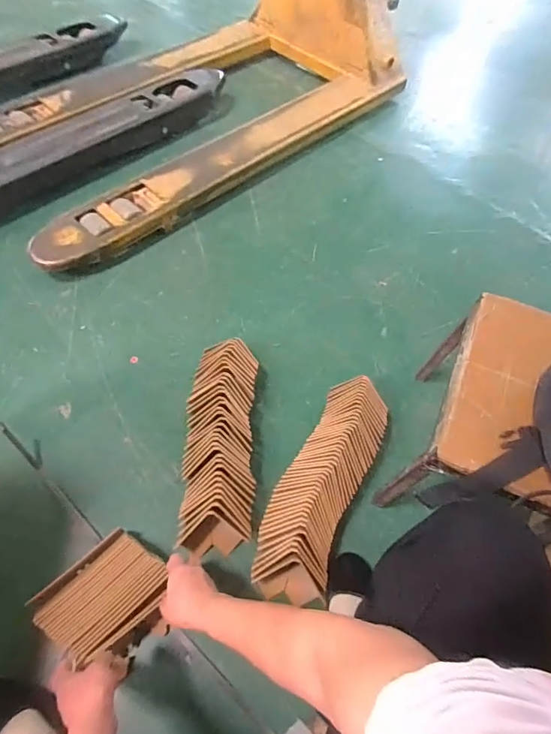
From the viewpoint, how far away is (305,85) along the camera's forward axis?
5.257 feet

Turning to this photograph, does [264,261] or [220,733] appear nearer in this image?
[220,733]

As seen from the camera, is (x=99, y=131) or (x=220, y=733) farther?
(x=99, y=131)

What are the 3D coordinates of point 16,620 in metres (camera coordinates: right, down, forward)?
(-0.399, 0.390, 0.655)

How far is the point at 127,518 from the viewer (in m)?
0.744

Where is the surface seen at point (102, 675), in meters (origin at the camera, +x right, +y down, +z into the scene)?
(-0.201, 0.358, 0.493)

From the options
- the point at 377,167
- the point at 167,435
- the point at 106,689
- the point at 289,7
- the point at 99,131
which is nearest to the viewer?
the point at 106,689

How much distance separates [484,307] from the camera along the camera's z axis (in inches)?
26.58

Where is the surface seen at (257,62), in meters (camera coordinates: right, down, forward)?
(-0.068, -1.173, 1.638)

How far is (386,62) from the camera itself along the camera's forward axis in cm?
144.1

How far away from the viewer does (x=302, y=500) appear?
0.698m

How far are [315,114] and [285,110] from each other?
0.102m

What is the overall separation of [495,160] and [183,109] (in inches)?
42.47

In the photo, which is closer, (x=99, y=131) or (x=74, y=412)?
(x=74, y=412)

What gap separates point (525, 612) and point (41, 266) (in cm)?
105.7

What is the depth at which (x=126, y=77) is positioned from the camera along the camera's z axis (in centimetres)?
143.7

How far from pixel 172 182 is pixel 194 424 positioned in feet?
2.316

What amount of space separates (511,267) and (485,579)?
3.322 ft

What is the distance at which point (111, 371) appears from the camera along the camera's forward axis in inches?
35.93

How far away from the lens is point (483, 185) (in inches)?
54.17

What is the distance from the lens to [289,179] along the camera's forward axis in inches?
51.32

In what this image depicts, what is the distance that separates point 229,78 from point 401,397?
1.377 m

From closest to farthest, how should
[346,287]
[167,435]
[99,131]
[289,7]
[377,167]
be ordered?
[167,435] < [346,287] < [99,131] < [377,167] < [289,7]
